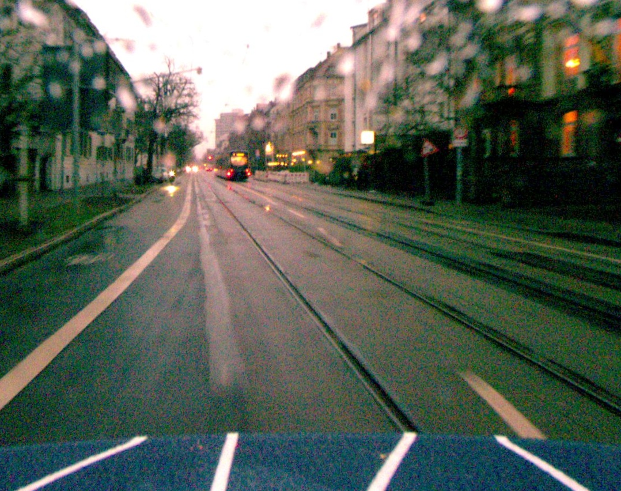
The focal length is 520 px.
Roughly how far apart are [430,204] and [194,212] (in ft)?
36.0

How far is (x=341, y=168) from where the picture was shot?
43.5 meters

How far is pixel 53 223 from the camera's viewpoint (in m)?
13.3

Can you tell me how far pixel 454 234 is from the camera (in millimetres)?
14113

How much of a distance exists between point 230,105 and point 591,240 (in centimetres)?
2429

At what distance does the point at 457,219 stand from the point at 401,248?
9378mm

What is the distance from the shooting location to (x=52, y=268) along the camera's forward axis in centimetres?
870

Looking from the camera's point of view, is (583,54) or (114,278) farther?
(583,54)

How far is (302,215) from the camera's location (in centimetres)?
1819

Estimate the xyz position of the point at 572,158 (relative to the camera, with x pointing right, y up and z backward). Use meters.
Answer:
(12.36, 4.39, -27.26)

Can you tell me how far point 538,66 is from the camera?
93.8ft

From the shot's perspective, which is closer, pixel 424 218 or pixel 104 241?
pixel 104 241

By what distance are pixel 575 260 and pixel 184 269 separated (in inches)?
278

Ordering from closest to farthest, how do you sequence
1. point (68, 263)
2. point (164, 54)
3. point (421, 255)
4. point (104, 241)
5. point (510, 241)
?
point (68, 263)
point (421, 255)
point (104, 241)
point (510, 241)
point (164, 54)

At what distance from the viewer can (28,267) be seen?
867 cm

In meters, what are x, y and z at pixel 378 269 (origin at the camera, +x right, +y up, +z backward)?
(0.99, -0.34, -8.88)

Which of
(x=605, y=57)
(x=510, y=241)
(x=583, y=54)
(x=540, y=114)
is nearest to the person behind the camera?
(x=510, y=241)

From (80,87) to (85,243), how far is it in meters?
8.27

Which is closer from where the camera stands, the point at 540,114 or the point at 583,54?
the point at 583,54

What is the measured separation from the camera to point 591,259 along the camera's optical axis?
1092 centimetres

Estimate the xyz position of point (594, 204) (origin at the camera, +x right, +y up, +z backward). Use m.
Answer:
(10.96, 1.82, -22.79)

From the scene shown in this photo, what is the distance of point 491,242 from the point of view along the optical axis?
12730 mm

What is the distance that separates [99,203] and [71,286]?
15006 millimetres
